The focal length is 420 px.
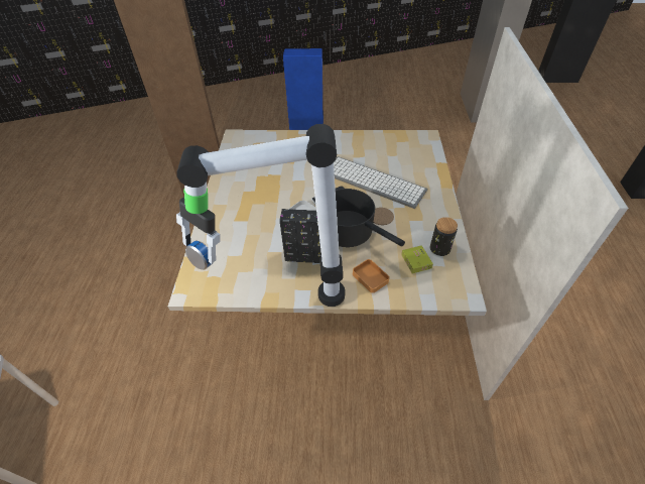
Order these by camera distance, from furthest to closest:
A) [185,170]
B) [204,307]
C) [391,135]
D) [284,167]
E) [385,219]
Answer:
[391,135], [284,167], [385,219], [204,307], [185,170]

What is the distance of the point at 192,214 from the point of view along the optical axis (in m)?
1.079

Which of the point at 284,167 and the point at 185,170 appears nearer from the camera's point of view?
the point at 185,170

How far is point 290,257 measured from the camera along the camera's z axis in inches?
58.59

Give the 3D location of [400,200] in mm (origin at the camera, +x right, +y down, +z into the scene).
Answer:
(316, -169, 1690)

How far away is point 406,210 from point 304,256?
0.478m

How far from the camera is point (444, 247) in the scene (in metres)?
1.467

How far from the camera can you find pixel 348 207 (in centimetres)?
165.6

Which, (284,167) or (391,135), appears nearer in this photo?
(284,167)

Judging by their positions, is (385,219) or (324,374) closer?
(385,219)

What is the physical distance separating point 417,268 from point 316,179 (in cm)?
61.1

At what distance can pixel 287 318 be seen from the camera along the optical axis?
217.8 cm

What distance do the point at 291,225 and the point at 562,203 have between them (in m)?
0.824

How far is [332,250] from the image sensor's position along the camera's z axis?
1.189m

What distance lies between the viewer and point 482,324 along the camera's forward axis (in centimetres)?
190.9

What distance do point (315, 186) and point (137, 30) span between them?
143.9 cm

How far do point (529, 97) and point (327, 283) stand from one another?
965mm

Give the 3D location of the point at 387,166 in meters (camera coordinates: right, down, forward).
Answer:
(0.289, -0.334, 1.856)

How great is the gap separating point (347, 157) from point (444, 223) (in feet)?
2.126

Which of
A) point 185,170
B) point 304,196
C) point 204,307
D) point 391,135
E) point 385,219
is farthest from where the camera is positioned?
point 391,135

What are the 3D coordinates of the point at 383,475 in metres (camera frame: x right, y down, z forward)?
(0.246, 0.940, 1.683)

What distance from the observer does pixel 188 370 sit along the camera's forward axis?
1.996 meters

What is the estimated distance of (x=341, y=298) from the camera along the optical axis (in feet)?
4.457
